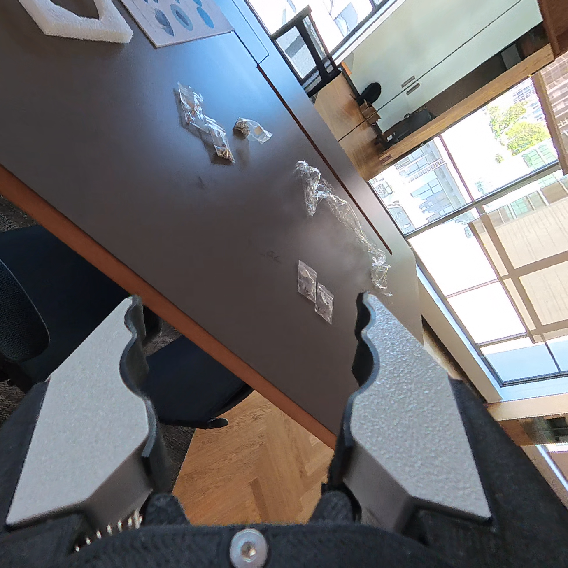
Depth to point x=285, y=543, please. 47 millimetres
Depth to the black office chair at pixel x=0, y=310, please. 573 millimetres
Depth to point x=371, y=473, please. 64 millimetres
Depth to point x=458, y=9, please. 3008 millimetres
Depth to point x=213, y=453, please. 1548 millimetres
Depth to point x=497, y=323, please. 5144 millimetres
